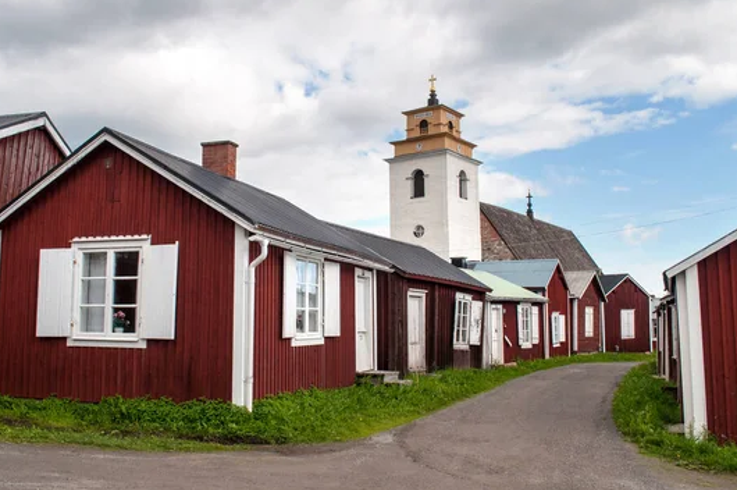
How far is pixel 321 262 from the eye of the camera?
14.3m

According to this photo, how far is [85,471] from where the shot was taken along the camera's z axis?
796 cm

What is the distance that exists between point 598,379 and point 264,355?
41.6 feet

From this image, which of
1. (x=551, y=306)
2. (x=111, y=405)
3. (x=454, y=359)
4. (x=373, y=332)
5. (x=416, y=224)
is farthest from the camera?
(x=416, y=224)

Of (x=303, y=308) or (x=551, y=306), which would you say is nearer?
(x=303, y=308)

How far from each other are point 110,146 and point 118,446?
548 cm

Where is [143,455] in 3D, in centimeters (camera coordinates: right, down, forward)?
(-275, 258, 907)

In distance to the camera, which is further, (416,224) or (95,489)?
(416,224)

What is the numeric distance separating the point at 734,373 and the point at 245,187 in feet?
33.6

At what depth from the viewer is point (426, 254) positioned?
25569mm

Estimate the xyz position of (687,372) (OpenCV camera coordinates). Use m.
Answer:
(4.52, 1.80, 10.65)

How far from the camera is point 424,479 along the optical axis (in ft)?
27.2

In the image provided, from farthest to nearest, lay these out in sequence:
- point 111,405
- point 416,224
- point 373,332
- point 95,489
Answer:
point 416,224 → point 373,332 → point 111,405 → point 95,489

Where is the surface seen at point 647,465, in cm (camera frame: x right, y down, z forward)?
(348, 275, 937)

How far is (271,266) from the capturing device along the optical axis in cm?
1240

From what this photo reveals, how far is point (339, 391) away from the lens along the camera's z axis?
14.2m

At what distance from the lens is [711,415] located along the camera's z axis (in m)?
10.5

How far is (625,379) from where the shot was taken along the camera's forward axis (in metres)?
20.8

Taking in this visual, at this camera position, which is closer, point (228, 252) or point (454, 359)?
point (228, 252)

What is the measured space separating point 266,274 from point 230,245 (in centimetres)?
87

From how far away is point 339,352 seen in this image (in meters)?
15.2

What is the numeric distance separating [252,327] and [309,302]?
2482 millimetres

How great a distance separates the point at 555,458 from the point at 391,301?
8.68m
